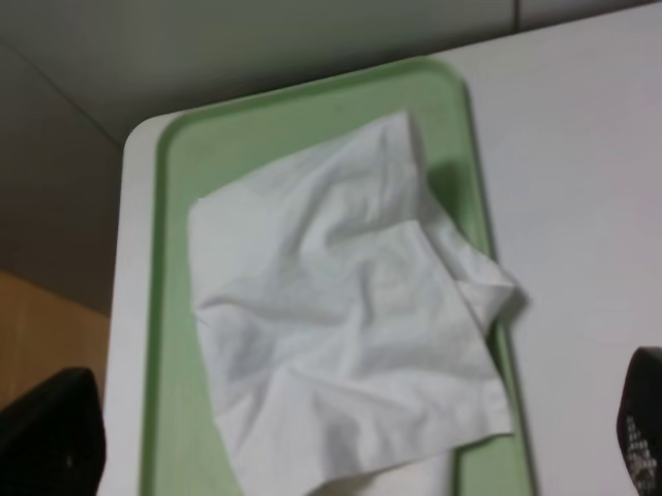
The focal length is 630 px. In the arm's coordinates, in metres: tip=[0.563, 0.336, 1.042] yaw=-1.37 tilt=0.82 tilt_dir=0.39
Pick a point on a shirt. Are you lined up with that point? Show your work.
Shirt: pixel (341, 311)
Going straight down, the gripper lands at: (433, 482)
Offset right in the image ≈ -0.050 m
Offset up in the image ≈ 0.102 m
Image right, in the arm's axes = (cos(yaw), sin(yaw)) = (cos(-1.37), sin(-1.37)) = (0.199, -0.980)
Image up, in the arm's axes = (-sin(yaw), cos(yaw)) = (0.980, 0.199)
Move = offset right · image right + offset up · image up = -0.050 · (0.199, -0.980) + 0.102 · (0.980, 0.199) = (0.090, 0.069) m
Target = tip + move = (0.563, 0.336) + (0.090, 0.069) = (0.653, 0.405) m
Length of the move = √(0.090² + 0.069²) = 0.113 m
Lined up (within 0.02 m)? 0.113 ≥ 0.02, so no
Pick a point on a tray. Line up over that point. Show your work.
Tray: pixel (258, 135)
Going straight down, the gripper lands at: (433, 482)
Offset right in the image ≈ -0.129 m
Offset up in the image ≈ 0.278 m
Image right, in the arm's axes = (cos(yaw), sin(yaw)) = (cos(-1.37), sin(-1.37)) = (0.199, -0.980)
Image up, in the arm's axes = (-sin(yaw), cos(yaw)) = (0.980, 0.199)
Move = offset right · image right + offset up · image up = -0.129 · (0.199, -0.980) + 0.278 · (0.980, 0.199) = (0.247, 0.182) m
Target = tip + move = (0.563, 0.336) + (0.247, 0.182) = (0.810, 0.518) m
Length of the move = √(0.247² + 0.182²) = 0.307 m
Lined up before the move (within 0.02 m)? 0.307 ≥ 0.02, so no
